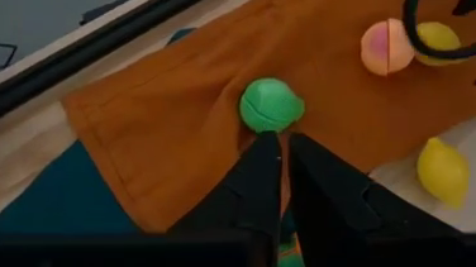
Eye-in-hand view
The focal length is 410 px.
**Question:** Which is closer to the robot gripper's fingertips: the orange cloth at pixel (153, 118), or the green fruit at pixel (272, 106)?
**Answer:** green fruit

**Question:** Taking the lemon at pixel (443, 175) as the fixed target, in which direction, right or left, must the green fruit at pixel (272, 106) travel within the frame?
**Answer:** right

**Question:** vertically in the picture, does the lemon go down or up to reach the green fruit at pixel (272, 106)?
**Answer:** up

